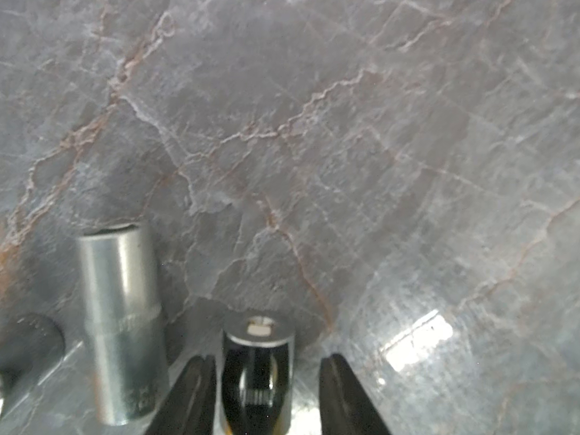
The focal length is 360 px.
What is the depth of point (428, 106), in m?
0.105
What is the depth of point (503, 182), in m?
0.104
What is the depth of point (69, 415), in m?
0.112
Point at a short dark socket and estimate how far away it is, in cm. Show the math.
Location: (256, 382)
Edge pixels: (221, 378), (292, 381)
Size in the image = √((292 − 221)² + (381 − 378)²) = 71 px
Real size ≈ 1.8 cm
Depth = focal length × real size ÷ size in the image = 360 × 1.8 ÷ 71 = 9.1 cm
